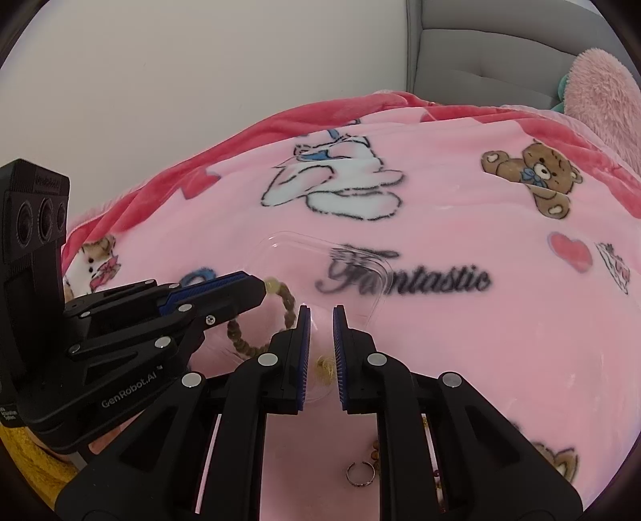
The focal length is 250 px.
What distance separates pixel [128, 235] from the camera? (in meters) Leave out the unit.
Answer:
0.350
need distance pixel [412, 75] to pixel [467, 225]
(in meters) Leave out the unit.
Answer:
0.907
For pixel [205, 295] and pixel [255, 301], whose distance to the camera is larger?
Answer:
pixel [255, 301]
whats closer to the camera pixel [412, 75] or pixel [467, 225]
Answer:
pixel [467, 225]
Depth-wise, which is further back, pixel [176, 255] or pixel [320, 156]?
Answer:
pixel [320, 156]
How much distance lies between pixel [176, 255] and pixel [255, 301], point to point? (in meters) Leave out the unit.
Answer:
0.215
